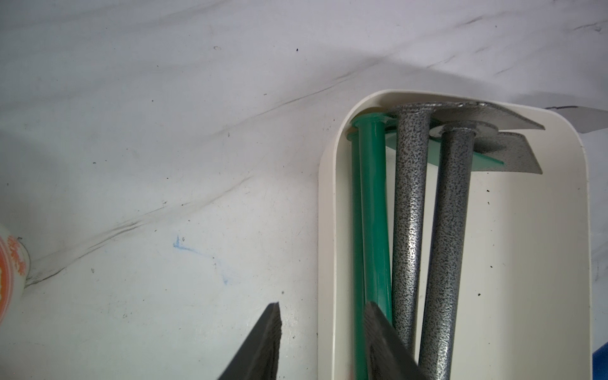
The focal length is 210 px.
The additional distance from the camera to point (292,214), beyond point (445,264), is 5.7 centimeters.
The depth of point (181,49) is 19.5 centimeters.
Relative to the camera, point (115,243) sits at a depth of 18.2 centimeters.
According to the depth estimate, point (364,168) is 18.1 centimeters from the camera.
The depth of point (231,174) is 20.4 centimeters.
